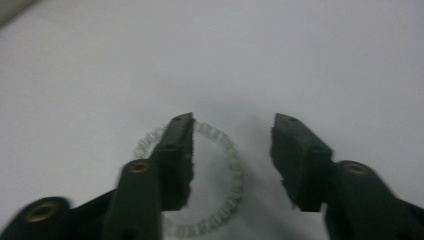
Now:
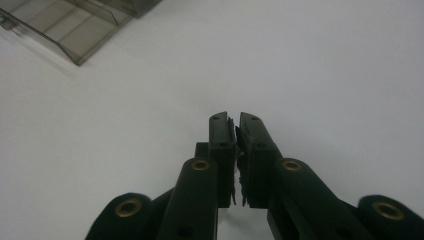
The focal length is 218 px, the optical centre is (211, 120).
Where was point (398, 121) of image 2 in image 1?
[361, 83]
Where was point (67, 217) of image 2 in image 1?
out of view
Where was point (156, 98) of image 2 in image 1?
[80, 72]
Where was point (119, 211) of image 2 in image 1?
on the gripper
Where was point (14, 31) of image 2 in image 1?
out of view
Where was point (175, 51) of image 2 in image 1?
[109, 20]
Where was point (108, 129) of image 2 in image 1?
[14, 111]
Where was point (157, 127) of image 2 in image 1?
[77, 105]
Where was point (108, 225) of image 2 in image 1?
on the gripper
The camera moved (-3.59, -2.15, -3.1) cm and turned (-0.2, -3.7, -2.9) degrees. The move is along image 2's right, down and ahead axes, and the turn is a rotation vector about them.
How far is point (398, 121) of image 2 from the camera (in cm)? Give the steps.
In image 1: (361, 83)
Lens distortion: small
With the camera's turn undone = (361, 83) rotated by (0.2, 3.7, 2.9) degrees = (385, 89)
Disparity in y = 89 − 121 = -32 px
Pixels from centre = 89 − 120 = -31 px
Depth = (focal length × move down − pixels from centre × move ahead) / disparity = (218 × (-2.15) − (-31) × (-3.1)) / (-32) = (-468.7 − 96.1) / (-32) = -564.8 / (-32) = 17.6 cm
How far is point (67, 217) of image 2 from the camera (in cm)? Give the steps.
In image 1: out of view, so can't triangulate
Depth by eye ≈ 15.5 cm
